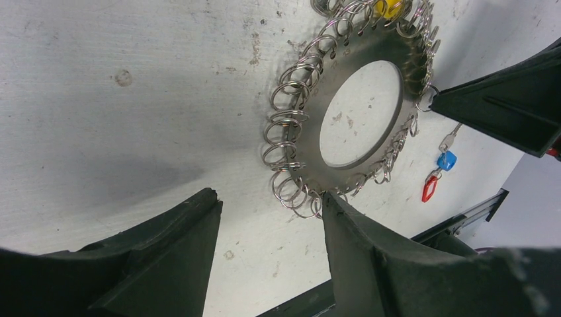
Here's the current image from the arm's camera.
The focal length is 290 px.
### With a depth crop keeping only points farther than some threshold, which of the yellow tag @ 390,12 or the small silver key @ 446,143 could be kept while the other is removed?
the small silver key

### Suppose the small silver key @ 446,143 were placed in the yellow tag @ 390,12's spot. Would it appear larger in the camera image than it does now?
yes

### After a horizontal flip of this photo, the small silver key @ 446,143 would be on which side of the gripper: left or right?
left

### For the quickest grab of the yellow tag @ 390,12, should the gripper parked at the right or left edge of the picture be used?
right

